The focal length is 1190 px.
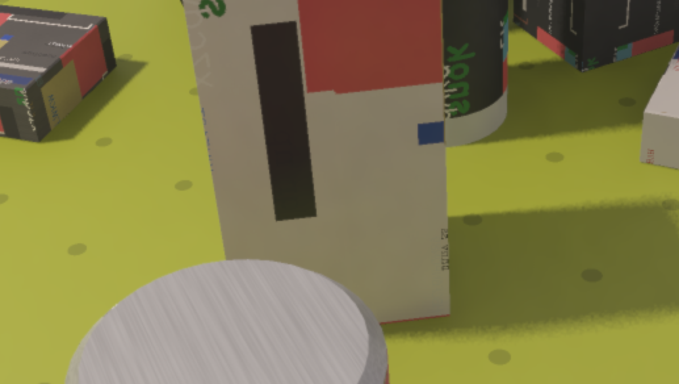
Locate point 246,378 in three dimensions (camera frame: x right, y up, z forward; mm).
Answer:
(-21, -41, 262)

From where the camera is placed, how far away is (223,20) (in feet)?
1.18

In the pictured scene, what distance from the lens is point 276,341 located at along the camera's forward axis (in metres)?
0.27

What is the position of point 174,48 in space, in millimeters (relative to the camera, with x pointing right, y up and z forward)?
(-87, 76, 626)

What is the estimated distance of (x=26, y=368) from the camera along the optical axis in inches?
16.99

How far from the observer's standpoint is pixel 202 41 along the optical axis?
36.3 cm

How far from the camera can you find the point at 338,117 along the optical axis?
0.38 m

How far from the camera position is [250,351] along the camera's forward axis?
0.27m

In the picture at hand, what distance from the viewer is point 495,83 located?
0.52m

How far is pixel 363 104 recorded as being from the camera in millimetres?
381

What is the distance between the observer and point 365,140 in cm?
38.9

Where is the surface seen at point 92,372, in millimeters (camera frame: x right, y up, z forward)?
(-56, -41, 267)
